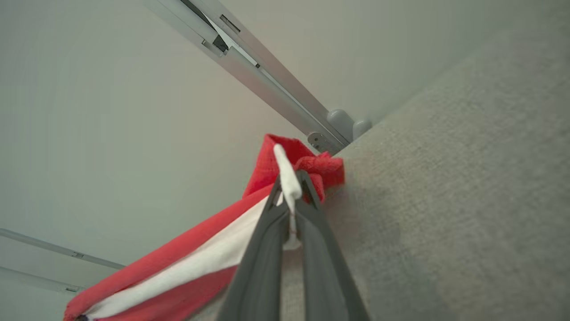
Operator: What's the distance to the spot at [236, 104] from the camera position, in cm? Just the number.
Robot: 37.5
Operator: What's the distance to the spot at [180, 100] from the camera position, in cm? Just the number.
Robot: 35.9
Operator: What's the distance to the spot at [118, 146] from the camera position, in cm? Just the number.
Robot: 42.3
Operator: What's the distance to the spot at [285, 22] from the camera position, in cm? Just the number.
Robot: 29.3
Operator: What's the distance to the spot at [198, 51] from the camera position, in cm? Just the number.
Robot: 30.9
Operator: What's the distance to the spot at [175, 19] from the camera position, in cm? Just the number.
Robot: 28.2
